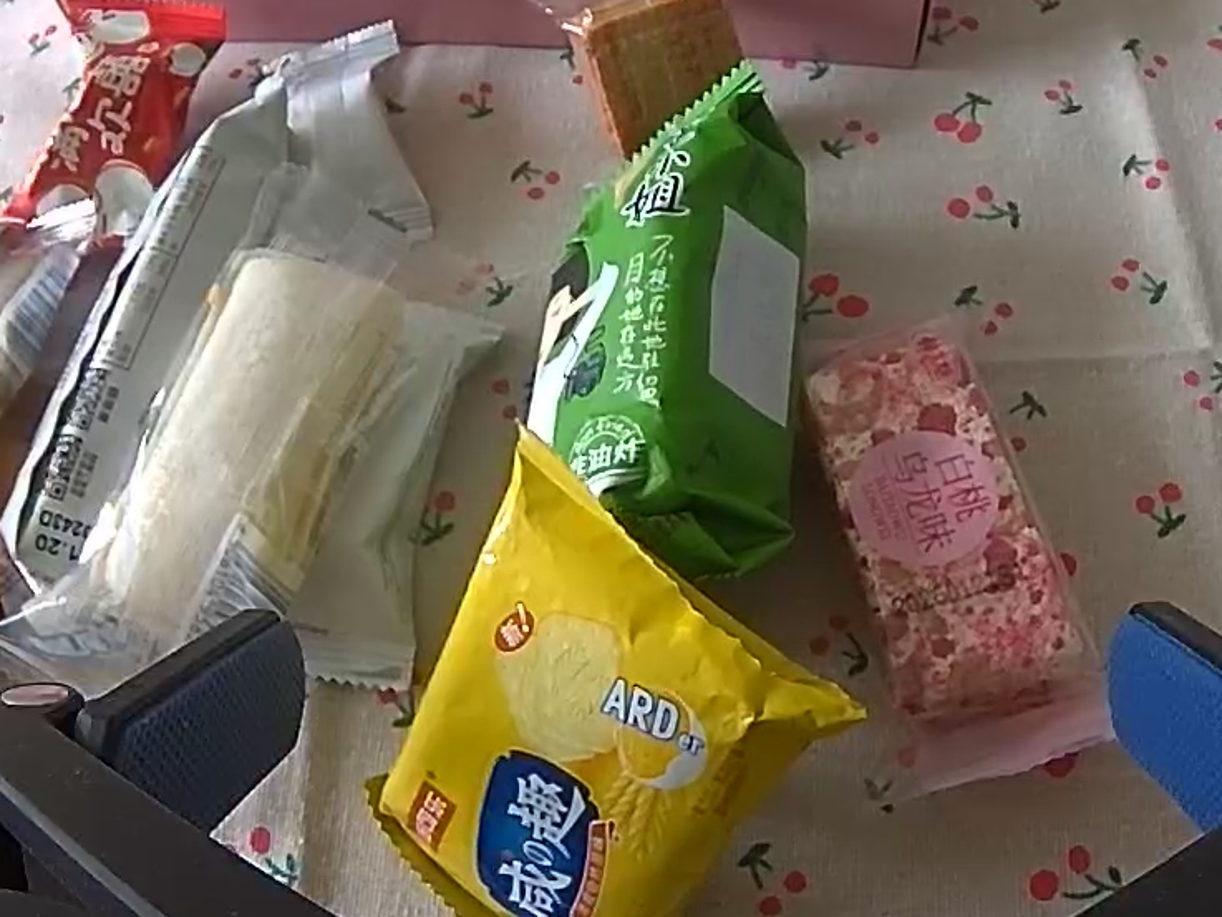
Hey, how wide's the red candy wrapper at pixel [985, 645]?
about 1.3 inches

How do the green packet at pixel [664, 392] and the gold snack packet at pixel [599, 728] compare, which is closer to the camera?
the gold snack packet

From end to end, how long is the red candy wrapper at pixel [985, 645]?
about 3.4 inches

If you measured straight from the gold snack packet at pixel [599, 728] to the green packet at pixel [664, 392] with a ruler, what would you get?
about 2.2 inches

Quick one: depth of the red candy wrapper at pixel [985, 645]?
about 8.0 inches

